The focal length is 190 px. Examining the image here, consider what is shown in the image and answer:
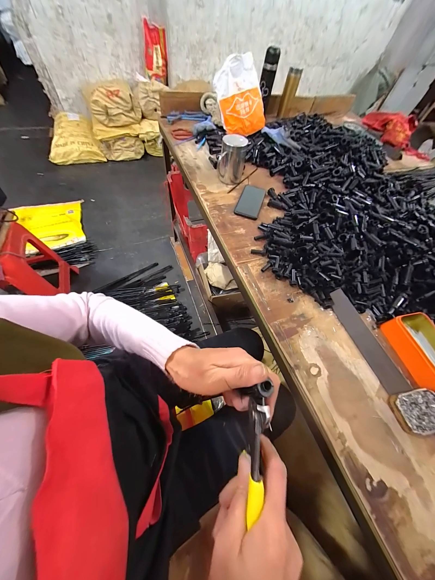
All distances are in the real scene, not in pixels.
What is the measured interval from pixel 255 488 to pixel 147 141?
7.804 ft

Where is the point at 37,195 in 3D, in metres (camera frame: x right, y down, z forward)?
(-1.462, -0.772, 1.584)

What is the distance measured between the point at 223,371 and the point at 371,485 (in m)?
0.319

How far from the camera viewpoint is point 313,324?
0.424m

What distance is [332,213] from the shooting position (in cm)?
55.3

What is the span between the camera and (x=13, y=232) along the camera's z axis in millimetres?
866

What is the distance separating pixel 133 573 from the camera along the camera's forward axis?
0.913ft

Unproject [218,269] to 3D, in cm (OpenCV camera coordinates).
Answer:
(0.8, -11.0, 102.8)

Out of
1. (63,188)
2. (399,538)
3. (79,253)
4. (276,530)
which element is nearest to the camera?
(276,530)

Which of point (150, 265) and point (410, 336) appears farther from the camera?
point (150, 265)

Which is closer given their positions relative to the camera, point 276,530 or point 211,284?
point 276,530

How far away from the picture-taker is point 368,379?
0.372 m

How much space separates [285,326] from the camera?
0.417 m

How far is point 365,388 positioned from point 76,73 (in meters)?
3.038

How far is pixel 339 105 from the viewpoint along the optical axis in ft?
3.602

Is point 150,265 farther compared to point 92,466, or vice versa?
point 150,265

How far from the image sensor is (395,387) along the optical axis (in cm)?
35.8

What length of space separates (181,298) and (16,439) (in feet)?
3.572

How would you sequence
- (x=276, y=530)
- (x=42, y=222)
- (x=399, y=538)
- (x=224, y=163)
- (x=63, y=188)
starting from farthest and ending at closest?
(x=63, y=188) → (x=42, y=222) → (x=224, y=163) → (x=399, y=538) → (x=276, y=530)

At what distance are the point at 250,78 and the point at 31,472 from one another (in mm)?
1141

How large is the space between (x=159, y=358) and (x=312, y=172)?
0.771 metres

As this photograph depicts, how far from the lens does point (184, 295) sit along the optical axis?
1.256 meters

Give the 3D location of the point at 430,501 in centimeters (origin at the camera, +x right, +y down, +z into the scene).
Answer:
(31.5, 31.2, 28.7)
